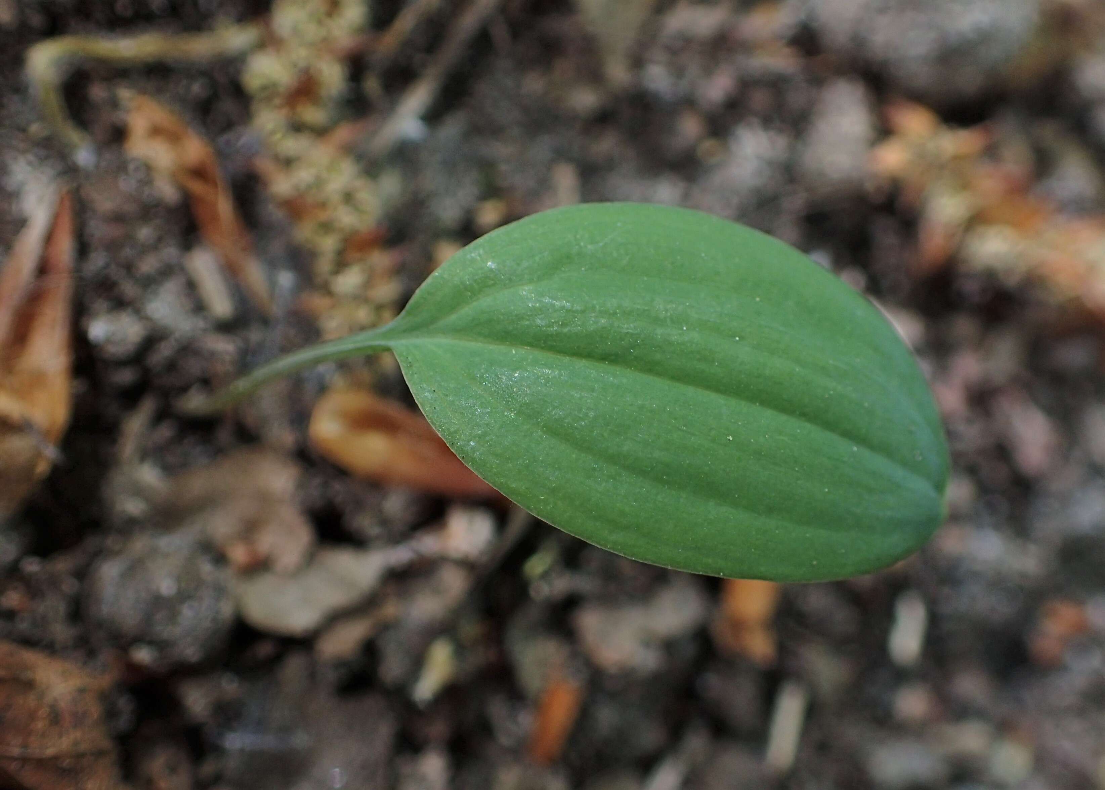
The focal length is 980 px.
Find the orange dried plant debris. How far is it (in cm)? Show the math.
Position in the image: (199, 185)
Endpoints: (135, 96), (272, 308)
Size in pixels = sqrt((272 - 135)**2 + (308 - 96)**2) = 252 px
Actual size ~ 2.6 cm
Distance = focal length * actual size / size in pixels = 980 * 2.6 / 252 = 10.1 cm
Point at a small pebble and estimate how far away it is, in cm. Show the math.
Position in the image: (161, 601)
Endpoints: (86, 581), (233, 619)
Size in pixels = sqrt((233 - 86)**2 + (619 - 581)**2) = 152 px
Actual size ~ 1.4 cm
Distance = focal length * actual size / size in pixels = 980 * 1.4 / 152 = 9.0 cm
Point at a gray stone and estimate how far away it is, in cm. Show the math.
Position in the image: (838, 141)
Endpoints: (826, 196), (851, 80)
Size in pixels = sqrt((851 - 826)**2 + (196 - 80)**2) = 119 px
Actual size ~ 1.5 cm
Distance = focal length * actual size / size in pixels = 980 * 1.5 / 119 = 12.4 cm
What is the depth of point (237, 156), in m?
0.102
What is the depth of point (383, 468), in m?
0.099
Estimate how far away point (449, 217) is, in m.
0.107
